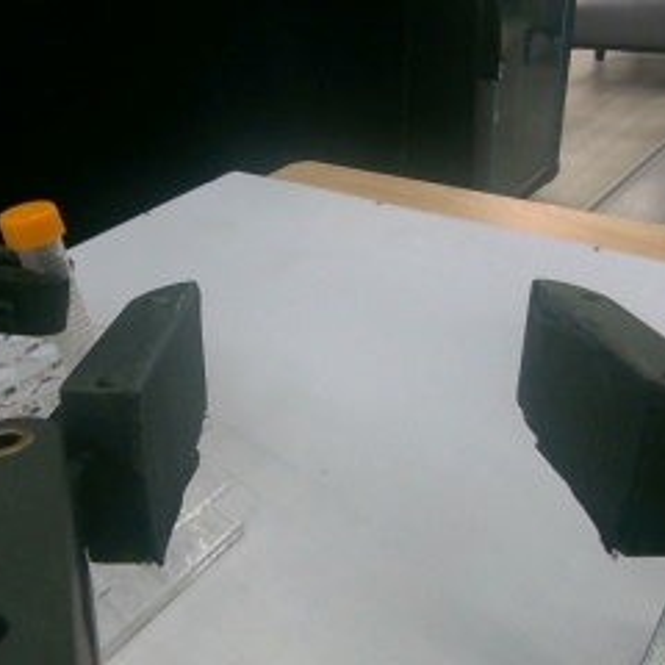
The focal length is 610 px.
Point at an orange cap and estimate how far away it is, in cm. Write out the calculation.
Location: (29, 220)
Edge pixels: (5, 233), (60, 215)
Span in pixels = √((60 - 5)² + (233 - 215)²) = 58 px
Real span ≈ 2.0 cm
Distance from the camera = focal length × real span / span in pixels = 610 × 2.0 / 58 = 21.0 cm
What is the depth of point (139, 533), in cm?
7.6
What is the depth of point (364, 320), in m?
0.410
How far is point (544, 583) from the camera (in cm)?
24.1
